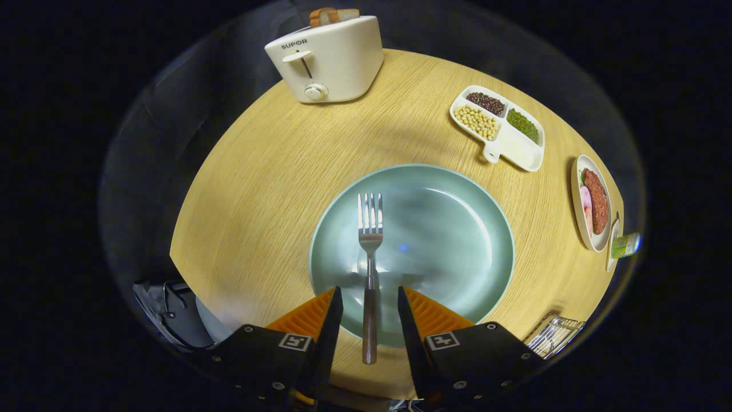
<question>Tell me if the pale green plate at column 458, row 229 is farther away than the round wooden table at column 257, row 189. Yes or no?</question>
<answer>No</answer>
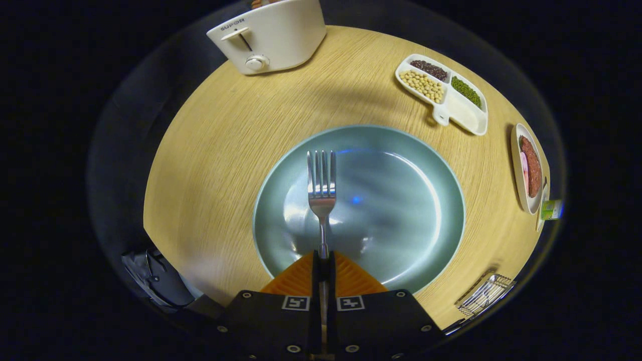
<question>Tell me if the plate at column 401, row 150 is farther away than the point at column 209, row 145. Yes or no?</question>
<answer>No</answer>
